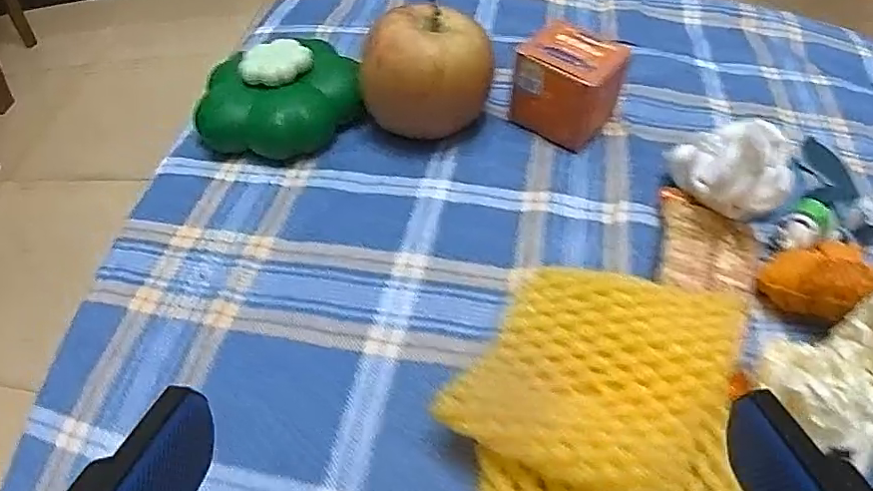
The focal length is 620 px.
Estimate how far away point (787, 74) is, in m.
0.375
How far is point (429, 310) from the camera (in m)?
0.234
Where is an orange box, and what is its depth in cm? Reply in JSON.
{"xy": [568, 71], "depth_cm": 28.4}
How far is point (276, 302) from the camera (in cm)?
23.3
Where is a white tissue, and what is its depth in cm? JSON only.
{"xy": [733, 171], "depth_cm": 24.4}
